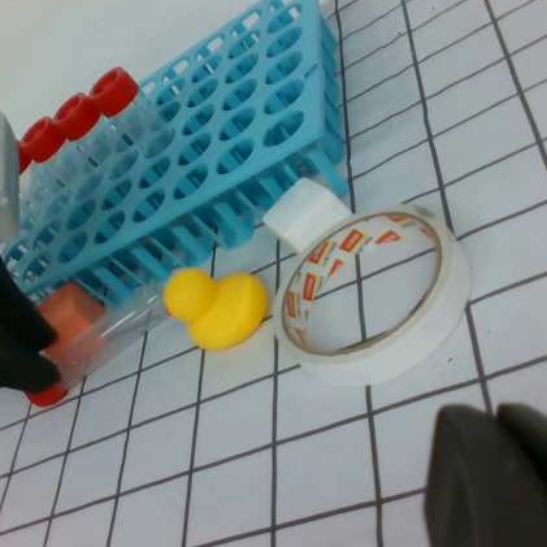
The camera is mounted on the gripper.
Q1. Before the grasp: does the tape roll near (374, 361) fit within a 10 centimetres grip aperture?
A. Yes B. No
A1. A

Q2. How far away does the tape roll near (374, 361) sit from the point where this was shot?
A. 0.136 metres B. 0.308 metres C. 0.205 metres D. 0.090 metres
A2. B

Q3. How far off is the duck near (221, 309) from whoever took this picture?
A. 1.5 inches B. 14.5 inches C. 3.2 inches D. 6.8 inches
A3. B

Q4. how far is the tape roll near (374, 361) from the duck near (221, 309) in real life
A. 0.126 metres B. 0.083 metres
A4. B

